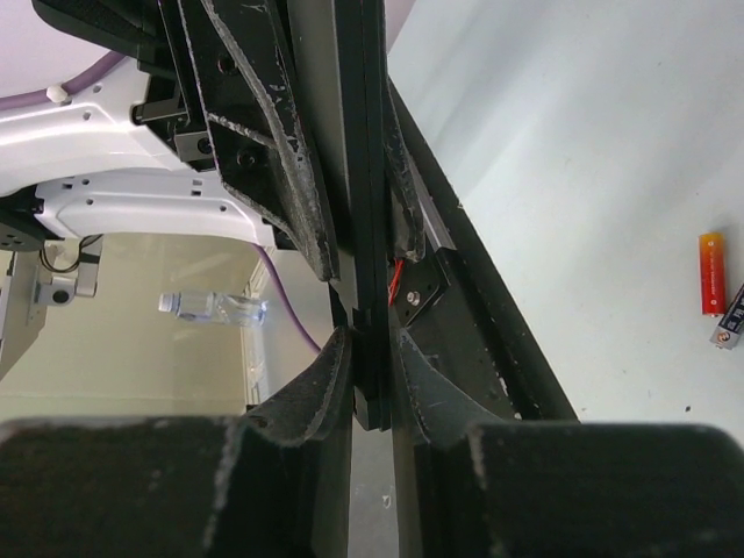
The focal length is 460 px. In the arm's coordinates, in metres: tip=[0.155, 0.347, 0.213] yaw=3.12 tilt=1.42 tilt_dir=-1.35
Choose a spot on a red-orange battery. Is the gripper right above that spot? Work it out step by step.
Red-orange battery: at (712, 243)
Going straight down, the gripper lands at: (678, 386)
Gap right in the image ~ 0.040 m
Gap up in the image ~ 0.067 m
Image right, in the arm's axes = (cos(yaw), sin(yaw)) = (cos(3.12), sin(3.12)) = (-1.000, 0.022)
Image up, in the arm's axes = (-sin(yaw), cos(yaw)) = (-0.022, -1.000)
Move = gap right * image right + gap up * image up = 0.040 * (-1.000, 0.022) + 0.067 * (-0.022, -1.000) = (-0.041, -0.066) m
Goal = tip + move = (0.155, 0.347) + (-0.041, -0.066) = (0.114, 0.281) m
Distance to move = sqrt((-0.041)**2 + (-0.066)**2) = 0.078 m
Lined up (within 0.02 m)? 0.078 >= 0.02, so no
